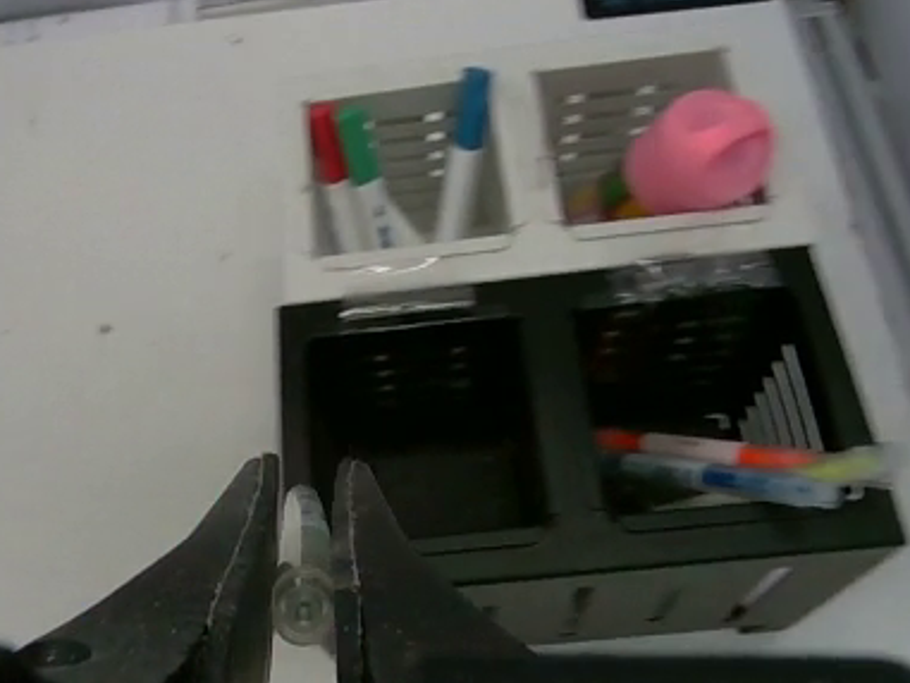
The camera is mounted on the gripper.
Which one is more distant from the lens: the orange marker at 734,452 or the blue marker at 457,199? The blue marker
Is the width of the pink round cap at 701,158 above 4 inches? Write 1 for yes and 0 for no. 0
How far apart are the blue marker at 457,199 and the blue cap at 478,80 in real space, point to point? Approximately 1.8 inches
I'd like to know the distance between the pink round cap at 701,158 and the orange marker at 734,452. Approximately 3.9 inches
